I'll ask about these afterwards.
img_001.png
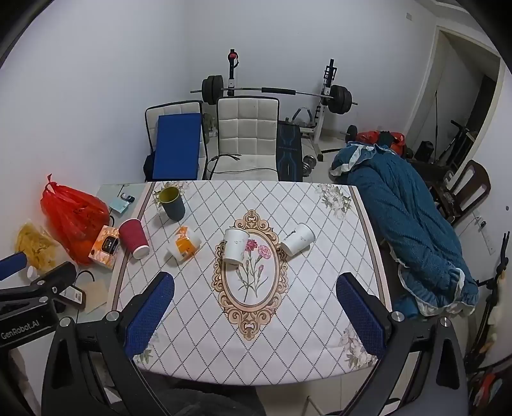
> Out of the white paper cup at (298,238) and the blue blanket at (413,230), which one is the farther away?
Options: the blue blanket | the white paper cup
the blue blanket
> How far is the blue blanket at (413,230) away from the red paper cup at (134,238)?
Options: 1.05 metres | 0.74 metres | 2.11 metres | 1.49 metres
1.49 metres
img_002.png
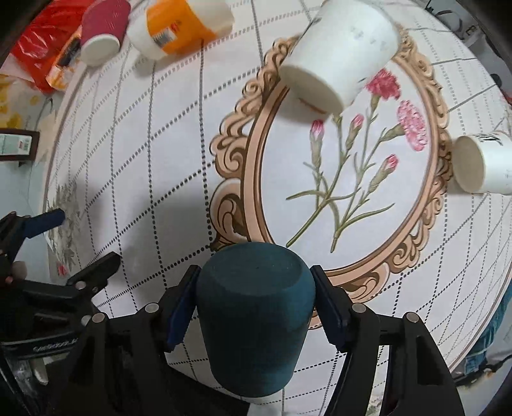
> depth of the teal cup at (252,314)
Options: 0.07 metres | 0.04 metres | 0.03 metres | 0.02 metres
0.07 metres
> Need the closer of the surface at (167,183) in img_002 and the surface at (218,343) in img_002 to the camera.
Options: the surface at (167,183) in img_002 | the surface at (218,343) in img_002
the surface at (218,343) in img_002
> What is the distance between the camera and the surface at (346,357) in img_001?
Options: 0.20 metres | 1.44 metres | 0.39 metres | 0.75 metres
0.39 metres
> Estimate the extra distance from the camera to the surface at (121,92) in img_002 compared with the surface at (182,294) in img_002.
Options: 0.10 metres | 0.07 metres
0.10 metres
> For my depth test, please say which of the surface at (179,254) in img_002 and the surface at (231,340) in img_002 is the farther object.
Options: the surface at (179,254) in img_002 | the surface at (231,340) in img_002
the surface at (179,254) in img_002
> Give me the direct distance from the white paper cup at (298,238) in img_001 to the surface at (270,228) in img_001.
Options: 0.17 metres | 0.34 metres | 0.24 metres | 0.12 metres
0.12 metres
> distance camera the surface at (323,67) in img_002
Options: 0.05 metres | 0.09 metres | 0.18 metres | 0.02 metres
0.09 metres
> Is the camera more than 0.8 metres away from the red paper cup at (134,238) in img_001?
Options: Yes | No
No
